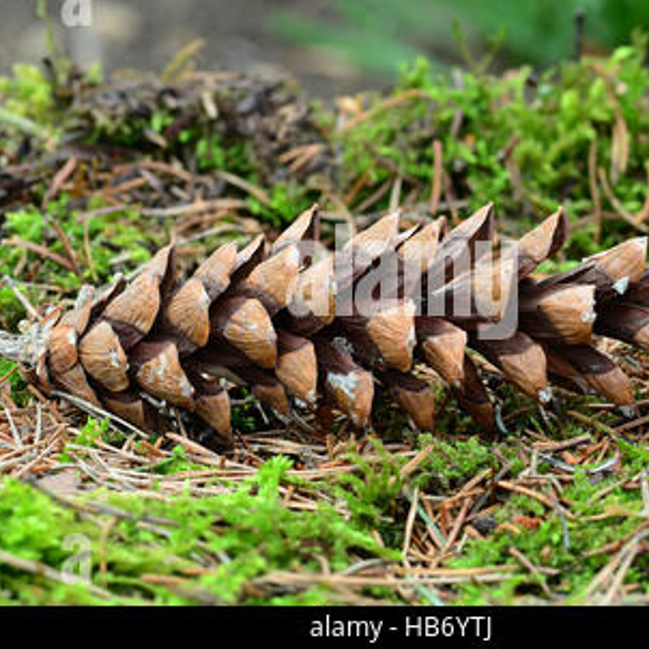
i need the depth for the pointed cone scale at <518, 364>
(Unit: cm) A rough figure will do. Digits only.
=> 26
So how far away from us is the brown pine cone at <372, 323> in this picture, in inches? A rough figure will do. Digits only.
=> 10
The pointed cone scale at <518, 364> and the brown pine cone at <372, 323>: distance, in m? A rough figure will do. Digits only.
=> 0.03
